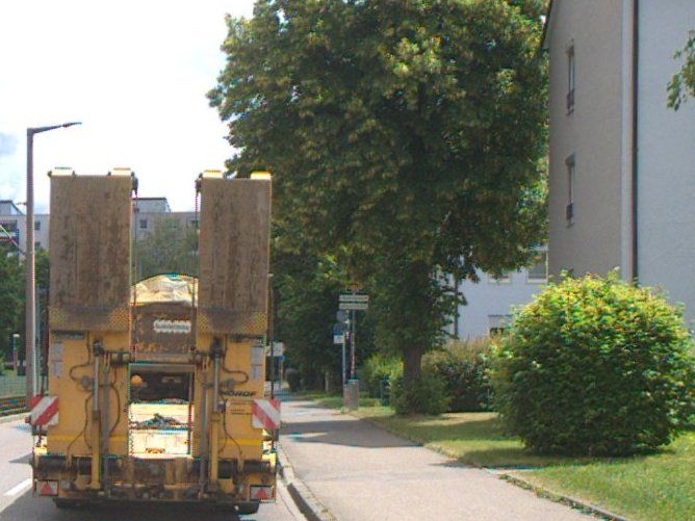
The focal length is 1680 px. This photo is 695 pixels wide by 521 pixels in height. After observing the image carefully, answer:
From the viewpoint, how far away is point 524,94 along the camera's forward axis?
1812 inches

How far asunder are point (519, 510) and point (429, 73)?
30.3m

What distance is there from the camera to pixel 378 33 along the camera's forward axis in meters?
43.9

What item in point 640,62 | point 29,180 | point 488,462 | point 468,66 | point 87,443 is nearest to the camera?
point 87,443

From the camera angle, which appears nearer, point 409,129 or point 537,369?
point 537,369

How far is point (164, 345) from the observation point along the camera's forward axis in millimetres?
27709

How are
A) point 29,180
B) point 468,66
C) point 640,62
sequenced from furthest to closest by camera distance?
point 29,180
point 468,66
point 640,62

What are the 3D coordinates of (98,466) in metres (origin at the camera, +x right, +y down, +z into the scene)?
(-2.46, 1.94, 16.44)

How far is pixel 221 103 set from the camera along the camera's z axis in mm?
47489

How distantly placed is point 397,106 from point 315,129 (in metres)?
3.27

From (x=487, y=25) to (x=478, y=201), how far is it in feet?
14.1

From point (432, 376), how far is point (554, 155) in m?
6.64

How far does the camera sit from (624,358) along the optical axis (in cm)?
2574

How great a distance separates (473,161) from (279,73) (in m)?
5.65

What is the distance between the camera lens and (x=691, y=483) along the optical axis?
17.6m

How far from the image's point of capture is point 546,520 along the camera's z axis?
15835mm

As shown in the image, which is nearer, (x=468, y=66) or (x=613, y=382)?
(x=613, y=382)

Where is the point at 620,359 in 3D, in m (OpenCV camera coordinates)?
(4.04, 1.42, 25.73)

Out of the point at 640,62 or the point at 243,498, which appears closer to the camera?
the point at 243,498

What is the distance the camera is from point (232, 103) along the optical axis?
4795 centimetres

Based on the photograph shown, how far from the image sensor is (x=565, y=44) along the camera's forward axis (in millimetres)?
43285

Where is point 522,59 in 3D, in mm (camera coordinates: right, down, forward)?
(4517, -4948, 45293)

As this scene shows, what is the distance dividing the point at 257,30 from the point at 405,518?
32013 millimetres
